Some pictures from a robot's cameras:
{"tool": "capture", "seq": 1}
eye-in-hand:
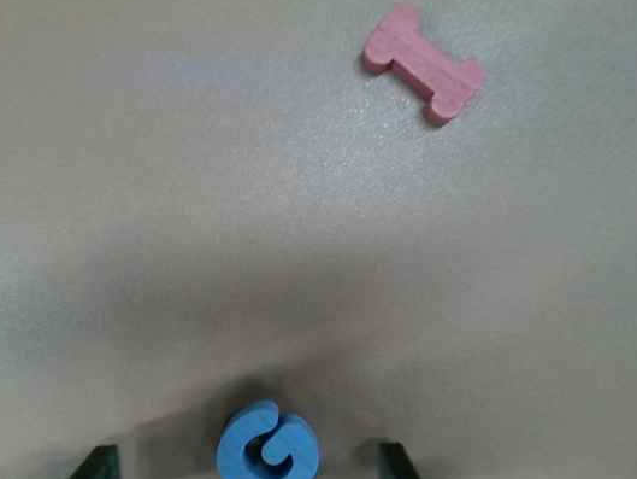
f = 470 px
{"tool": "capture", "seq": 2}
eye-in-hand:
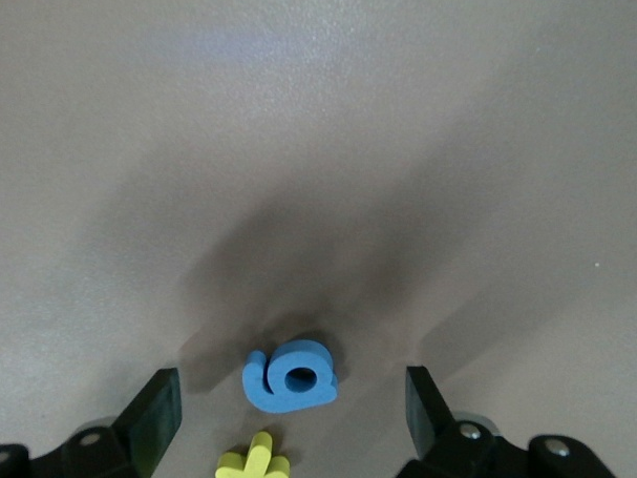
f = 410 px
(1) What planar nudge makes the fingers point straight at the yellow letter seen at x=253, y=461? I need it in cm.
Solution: left 1.5 centimetres, down 2.8 centimetres
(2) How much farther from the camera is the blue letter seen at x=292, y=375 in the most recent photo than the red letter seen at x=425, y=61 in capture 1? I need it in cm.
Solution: 2.2 centimetres
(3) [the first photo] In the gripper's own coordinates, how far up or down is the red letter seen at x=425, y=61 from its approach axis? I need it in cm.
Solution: up 12.5 centimetres
